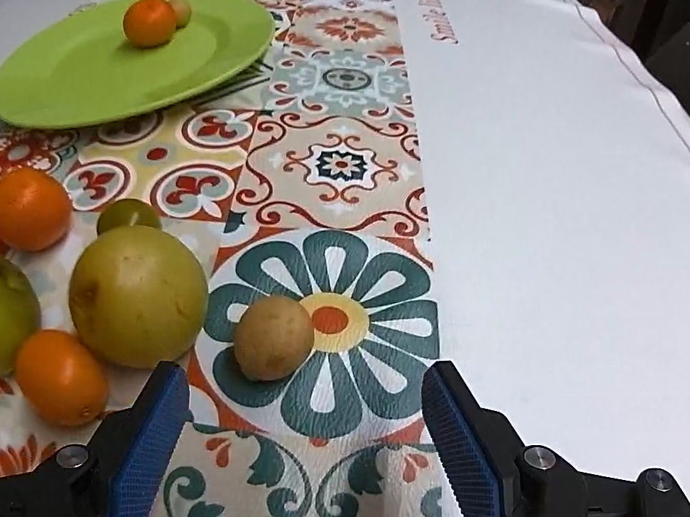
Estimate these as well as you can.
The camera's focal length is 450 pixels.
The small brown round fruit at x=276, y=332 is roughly 1.1 inches across.
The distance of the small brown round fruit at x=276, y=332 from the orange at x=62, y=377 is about 2.8 inches.
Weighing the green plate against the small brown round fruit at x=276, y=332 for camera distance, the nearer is the small brown round fruit.
